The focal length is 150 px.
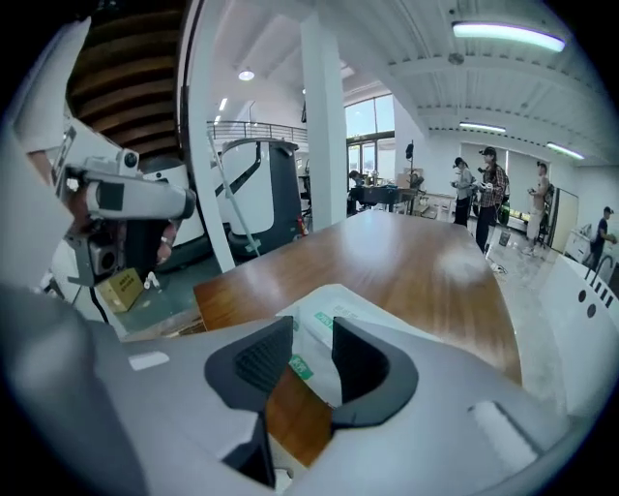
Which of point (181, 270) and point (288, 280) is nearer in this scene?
point (288, 280)

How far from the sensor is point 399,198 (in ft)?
4.39

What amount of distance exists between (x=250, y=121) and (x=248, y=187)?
21.272ft

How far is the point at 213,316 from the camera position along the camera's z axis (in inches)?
8.32

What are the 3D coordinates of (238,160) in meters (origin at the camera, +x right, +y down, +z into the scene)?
(-0.594, -0.694, 1.022)

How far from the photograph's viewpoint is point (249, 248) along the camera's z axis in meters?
1.03

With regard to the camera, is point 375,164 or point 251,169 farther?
point 375,164

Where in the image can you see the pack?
[334, 314]

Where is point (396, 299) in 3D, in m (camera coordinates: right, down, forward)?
(0.149, 0.096, 0.228)

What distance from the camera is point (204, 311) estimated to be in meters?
0.22

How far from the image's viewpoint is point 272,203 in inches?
49.39

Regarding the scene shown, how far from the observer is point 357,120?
16.924ft

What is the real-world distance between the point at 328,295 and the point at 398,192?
151.8 centimetres

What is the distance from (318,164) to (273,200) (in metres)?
0.50

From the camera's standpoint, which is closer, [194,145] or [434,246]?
[434,246]

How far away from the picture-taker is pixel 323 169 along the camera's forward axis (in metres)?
1.04

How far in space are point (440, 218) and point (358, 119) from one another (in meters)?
5.40

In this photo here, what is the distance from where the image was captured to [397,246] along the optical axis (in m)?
0.42
